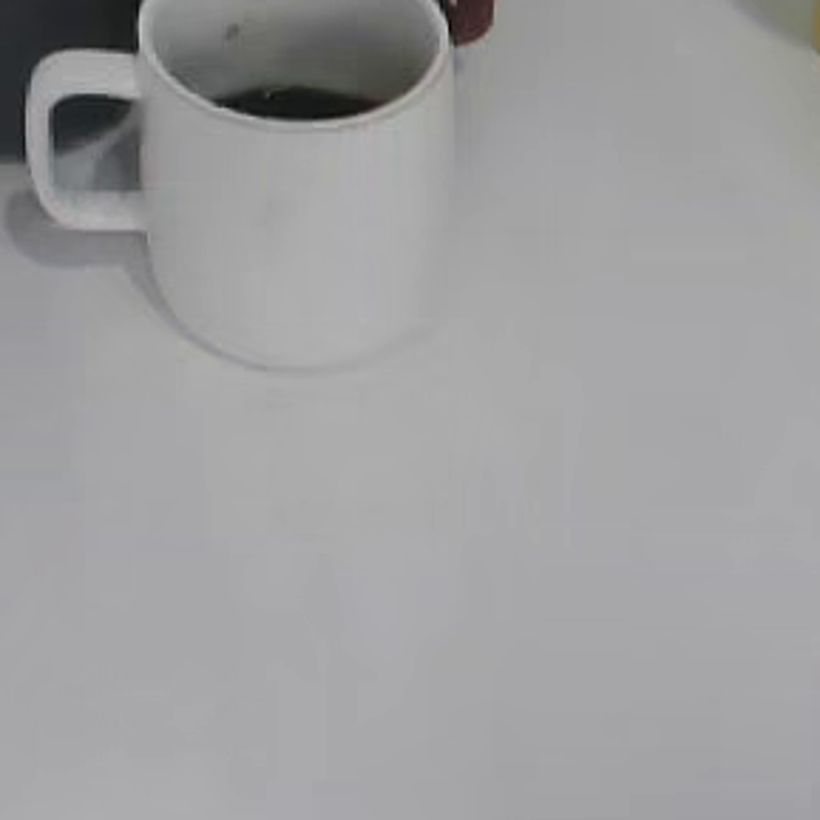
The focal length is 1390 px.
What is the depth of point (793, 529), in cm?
39.8
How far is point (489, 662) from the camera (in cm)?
36.4
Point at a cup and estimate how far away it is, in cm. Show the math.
Position in the image: (293, 160)
Edges: (29, 167), (449, 167)
Size in the image = 449 - 29 = 420 px
Actual size: about 11.7 cm
Distance from the camera = focal length * actual size / size in the image = 1390 * 11.7 / 420 = 38.7 cm
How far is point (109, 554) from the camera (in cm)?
37.3
